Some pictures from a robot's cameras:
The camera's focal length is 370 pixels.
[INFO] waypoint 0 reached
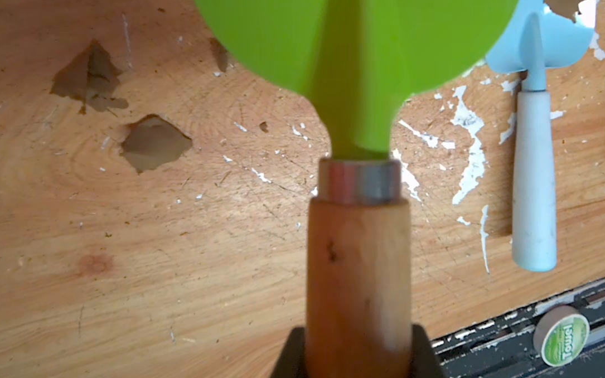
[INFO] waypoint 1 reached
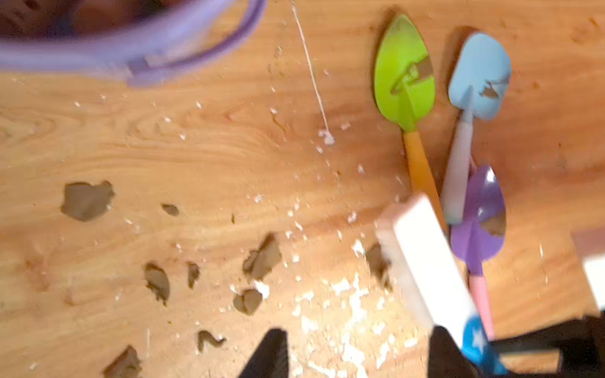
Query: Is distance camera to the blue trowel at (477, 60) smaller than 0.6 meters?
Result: yes
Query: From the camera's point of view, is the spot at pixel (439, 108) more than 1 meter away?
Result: no
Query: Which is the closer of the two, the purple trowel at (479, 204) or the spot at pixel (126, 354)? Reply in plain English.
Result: Comparing the purple trowel at (479, 204) with the spot at pixel (126, 354), the nearer to the camera is the spot at pixel (126, 354).
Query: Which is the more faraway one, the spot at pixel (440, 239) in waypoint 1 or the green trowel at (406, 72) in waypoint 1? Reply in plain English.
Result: In terms of distance to the camera, between the spot at pixel (440, 239) in waypoint 1 and the green trowel at (406, 72) in waypoint 1 the larger belongs to the green trowel at (406, 72) in waypoint 1.
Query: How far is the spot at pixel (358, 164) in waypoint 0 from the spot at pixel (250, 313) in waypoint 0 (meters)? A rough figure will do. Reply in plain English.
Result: The Euclidean distance from the spot at pixel (358, 164) in waypoint 0 to the spot at pixel (250, 313) in waypoint 0 measures 0.18 meters.
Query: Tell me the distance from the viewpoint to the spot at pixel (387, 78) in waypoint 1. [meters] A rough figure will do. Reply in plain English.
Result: Seen from the camera, the spot at pixel (387, 78) in waypoint 1 lies at a depth of 0.37 meters.
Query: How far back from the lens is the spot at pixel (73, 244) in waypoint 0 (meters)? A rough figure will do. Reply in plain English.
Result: The camera is separated from the spot at pixel (73, 244) in waypoint 0 by 0.20 meters.
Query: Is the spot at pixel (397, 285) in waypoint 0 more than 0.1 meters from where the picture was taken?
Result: no
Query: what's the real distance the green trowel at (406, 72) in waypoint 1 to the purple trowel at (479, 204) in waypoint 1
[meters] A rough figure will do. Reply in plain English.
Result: From the green trowel at (406, 72) in waypoint 1 to the purple trowel at (479, 204) in waypoint 1 it is 0.16 meters.
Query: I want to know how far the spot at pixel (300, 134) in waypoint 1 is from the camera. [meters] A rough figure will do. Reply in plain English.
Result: The spot at pixel (300, 134) in waypoint 1 sits 0.35 meters from the camera.
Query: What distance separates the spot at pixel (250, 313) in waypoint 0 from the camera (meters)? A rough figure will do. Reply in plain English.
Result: Seen from the camera, the spot at pixel (250, 313) in waypoint 0 lies at a depth of 0.23 meters.
